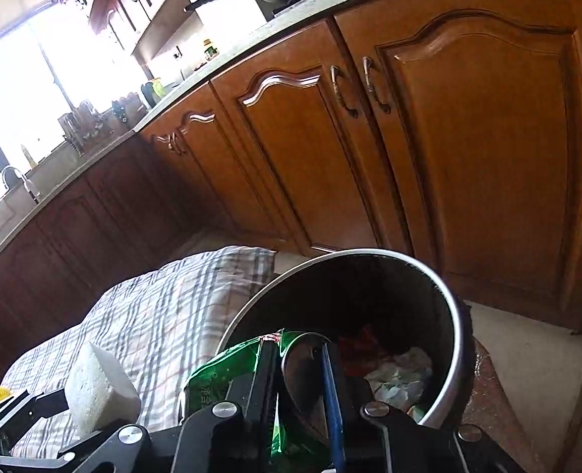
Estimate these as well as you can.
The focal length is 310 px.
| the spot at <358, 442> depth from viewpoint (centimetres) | 6.3 |
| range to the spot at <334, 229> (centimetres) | 88.8 |
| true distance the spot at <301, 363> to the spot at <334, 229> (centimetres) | 79.4 |
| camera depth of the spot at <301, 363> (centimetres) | 10.6 |
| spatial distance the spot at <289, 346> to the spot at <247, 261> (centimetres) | 32.3 |
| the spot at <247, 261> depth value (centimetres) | 42.7 |
